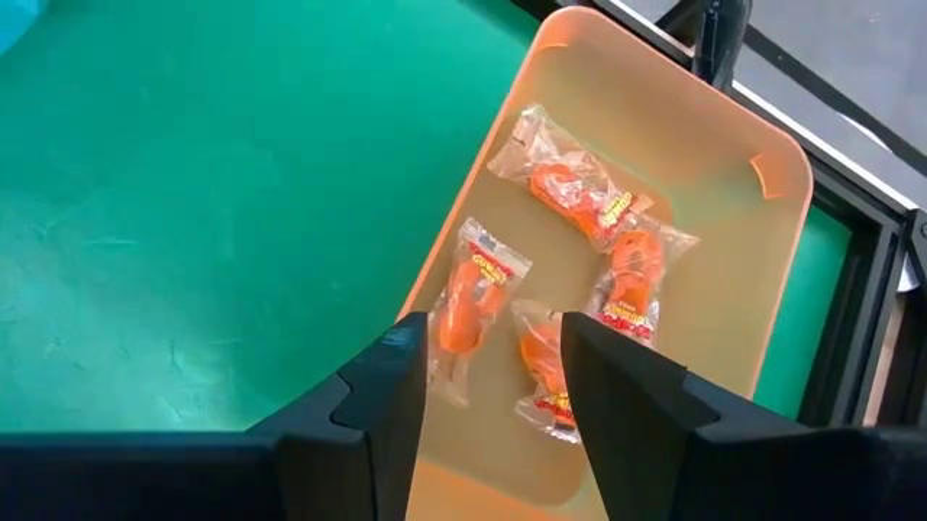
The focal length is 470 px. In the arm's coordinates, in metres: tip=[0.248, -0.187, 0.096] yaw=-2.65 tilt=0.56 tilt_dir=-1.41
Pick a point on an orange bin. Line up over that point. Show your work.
Orange bin: pixel (687, 149)
Going straight down, the gripper lands at: (442, 339)
Error right in the image ~ 0.111 m
Error up in the image ~ 0.086 m
Image right, in the arm's axes = (cos(yaw), sin(yaw)) = (cos(-2.65), sin(-2.65)) = (-0.882, -0.472)
Image up, in the arm's axes = (-sin(yaw), cos(yaw)) = (0.472, -0.882)
Move = error right * image right + error up * image up = 0.111 * (-0.882, -0.472) + 0.086 * (0.472, -0.882) = (-0.057, -0.128) m
Target = tip + move = (0.248, -0.187) + (-0.057, -0.128) = (0.191, -0.315) m
Length of the move = sqrt((-0.057)**2 + (-0.128)**2) = 0.140 m
Lined up already (within 0.02 m)? 0.140 >= 0.02, so no
